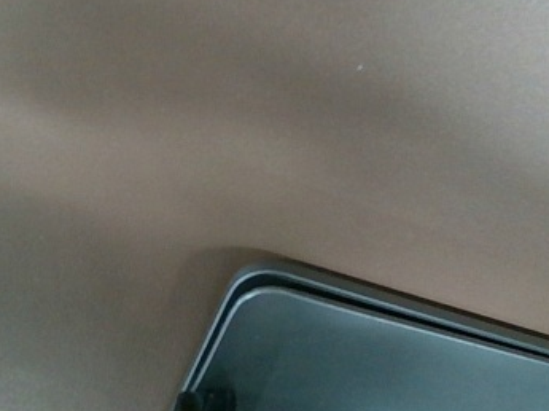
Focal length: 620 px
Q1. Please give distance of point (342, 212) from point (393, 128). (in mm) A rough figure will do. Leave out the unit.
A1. 24

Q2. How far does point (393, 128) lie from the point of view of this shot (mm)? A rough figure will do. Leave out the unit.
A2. 143

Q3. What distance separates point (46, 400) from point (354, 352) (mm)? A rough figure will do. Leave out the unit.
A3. 87

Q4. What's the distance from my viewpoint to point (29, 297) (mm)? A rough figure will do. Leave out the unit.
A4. 154

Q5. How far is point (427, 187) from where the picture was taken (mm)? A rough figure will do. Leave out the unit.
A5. 151

